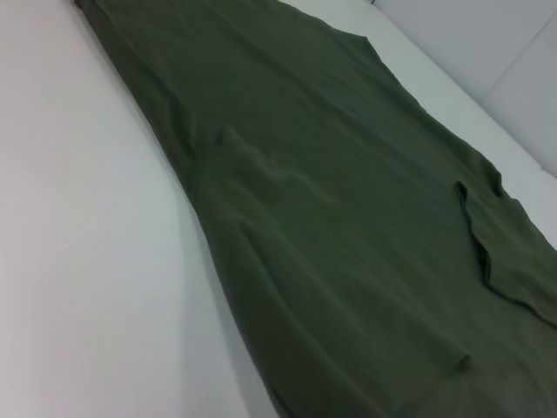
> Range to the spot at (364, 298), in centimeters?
30.9 centimeters
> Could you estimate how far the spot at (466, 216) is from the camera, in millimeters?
517 millimeters
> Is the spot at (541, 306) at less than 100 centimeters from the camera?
yes
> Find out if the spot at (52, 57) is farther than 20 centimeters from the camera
yes
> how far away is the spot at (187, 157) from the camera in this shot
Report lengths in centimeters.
31.8 centimeters
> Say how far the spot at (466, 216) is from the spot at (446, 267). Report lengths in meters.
0.127 meters
